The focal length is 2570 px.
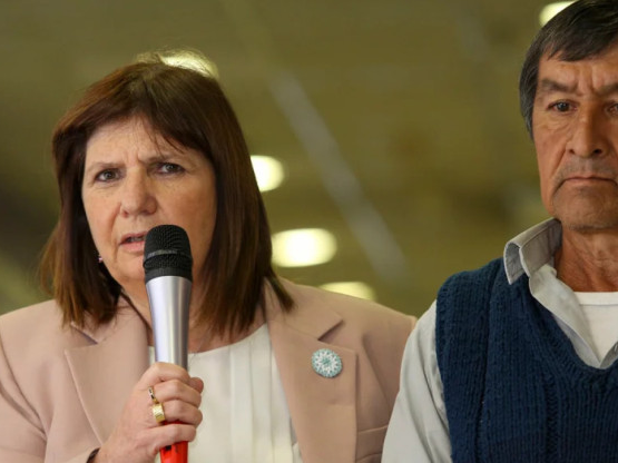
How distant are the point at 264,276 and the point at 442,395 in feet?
3.00

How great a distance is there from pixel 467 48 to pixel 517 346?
643 cm

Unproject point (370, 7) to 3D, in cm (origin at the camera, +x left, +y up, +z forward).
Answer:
(-25, 93, 1061)

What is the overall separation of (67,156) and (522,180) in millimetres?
6882

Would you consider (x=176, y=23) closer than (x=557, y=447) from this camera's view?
No

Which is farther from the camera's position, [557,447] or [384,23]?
[384,23]

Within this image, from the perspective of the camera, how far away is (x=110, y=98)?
5278 millimetres

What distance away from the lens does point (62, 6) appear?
1063cm

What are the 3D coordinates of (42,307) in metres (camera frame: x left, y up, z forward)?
(0.57, -0.16, 5.51)

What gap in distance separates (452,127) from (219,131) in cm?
649

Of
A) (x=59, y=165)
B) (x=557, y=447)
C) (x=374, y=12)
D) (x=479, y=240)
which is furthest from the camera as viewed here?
(x=479, y=240)

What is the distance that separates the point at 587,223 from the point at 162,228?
93 cm

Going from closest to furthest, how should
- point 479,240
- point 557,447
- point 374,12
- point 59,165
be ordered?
point 557,447 < point 59,165 < point 374,12 < point 479,240

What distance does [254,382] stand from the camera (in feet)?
17.4

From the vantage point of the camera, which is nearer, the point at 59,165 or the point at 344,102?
the point at 59,165

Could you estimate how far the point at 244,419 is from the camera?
17.1 ft

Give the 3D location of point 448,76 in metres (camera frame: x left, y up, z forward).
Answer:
(-0.61, 0.69, 11.33)

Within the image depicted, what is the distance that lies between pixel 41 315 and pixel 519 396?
1.26 meters

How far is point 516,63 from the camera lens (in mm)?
11159

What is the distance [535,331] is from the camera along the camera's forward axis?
4.71 meters

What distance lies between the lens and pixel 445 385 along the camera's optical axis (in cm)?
476

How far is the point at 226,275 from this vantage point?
214 inches

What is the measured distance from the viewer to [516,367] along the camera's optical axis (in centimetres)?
468
